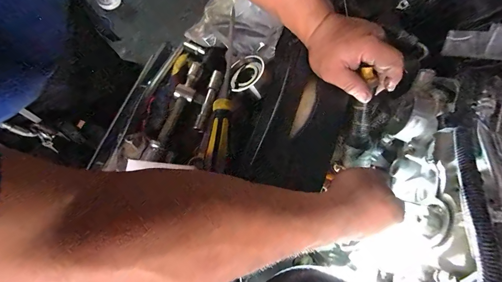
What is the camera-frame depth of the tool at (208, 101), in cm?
37.5
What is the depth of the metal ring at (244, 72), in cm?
36.6
